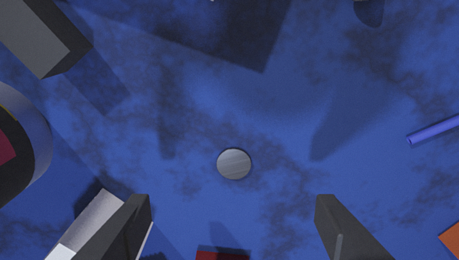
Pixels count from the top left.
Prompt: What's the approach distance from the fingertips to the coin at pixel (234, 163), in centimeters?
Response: 3.4 cm

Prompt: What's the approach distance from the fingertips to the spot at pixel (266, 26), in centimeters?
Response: 3.3 cm

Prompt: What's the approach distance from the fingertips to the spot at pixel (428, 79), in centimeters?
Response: 3.3 cm

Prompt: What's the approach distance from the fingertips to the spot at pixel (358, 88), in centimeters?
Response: 3.4 cm

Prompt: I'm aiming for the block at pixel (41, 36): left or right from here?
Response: Left

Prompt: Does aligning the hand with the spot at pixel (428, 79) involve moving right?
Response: Yes

